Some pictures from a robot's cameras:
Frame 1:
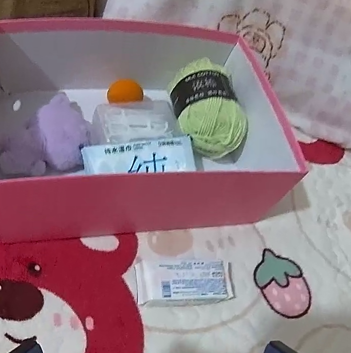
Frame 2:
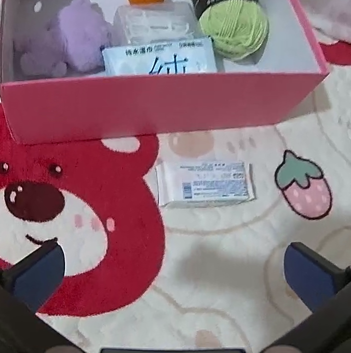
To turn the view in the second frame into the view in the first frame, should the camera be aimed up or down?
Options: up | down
up
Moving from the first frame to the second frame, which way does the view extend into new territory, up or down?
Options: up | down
down
